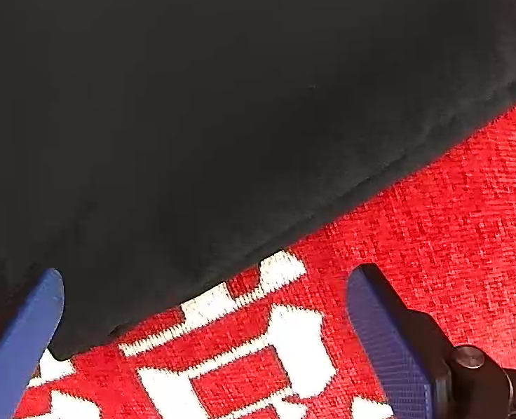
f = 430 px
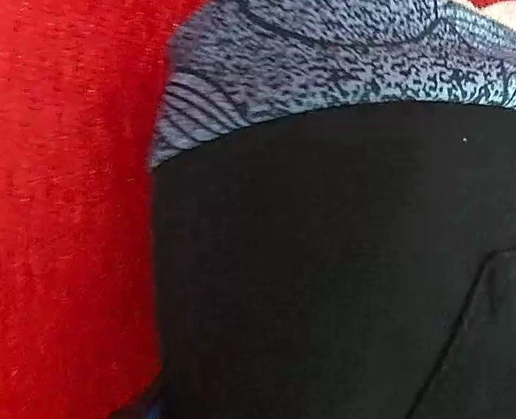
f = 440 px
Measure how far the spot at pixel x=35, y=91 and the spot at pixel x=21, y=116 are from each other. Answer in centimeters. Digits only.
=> 0.8
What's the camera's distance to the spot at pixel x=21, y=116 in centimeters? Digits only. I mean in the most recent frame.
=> 11.5
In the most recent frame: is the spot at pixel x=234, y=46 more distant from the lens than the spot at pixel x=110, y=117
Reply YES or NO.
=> NO
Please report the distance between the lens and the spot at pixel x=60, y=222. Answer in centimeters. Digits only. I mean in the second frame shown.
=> 11.5
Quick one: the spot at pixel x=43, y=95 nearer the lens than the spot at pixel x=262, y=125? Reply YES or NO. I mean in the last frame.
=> NO
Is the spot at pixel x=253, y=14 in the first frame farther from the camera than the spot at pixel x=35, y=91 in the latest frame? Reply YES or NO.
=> YES
